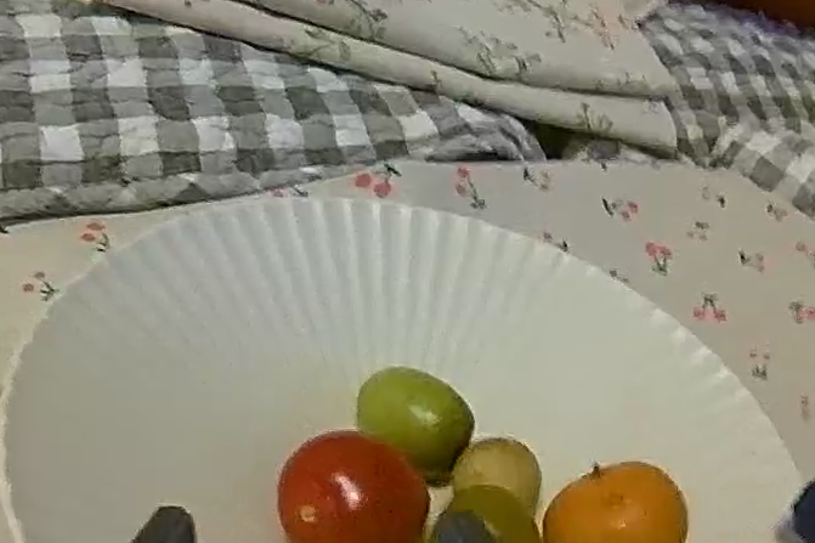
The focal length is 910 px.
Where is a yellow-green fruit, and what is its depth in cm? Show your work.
Position in the image: (494, 462)
Endpoints: (461, 456), (540, 482)
Apparent size = sqrt((540 - 461)^2 + (482 - 456)^2) = 83 px
Physical size ≈ 2.3 cm
Depth = focal length * physical size / apparent size = 910 * 2.3 / 83 = 25.2 cm
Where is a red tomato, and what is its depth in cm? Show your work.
Position in the image: (352, 505)
Endpoints: (288, 540), (408, 463)
Apparent size = sqrt((408 - 288)^2 + (540 - 463)^2) = 143 px
Physical size ≈ 3.5 cm
Depth = focal length * physical size / apparent size = 910 * 3.5 / 143 = 22.3 cm
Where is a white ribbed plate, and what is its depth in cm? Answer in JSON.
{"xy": [224, 340], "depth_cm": 26.2}
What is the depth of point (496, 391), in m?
0.279
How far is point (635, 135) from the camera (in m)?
0.426
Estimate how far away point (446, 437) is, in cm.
24.7
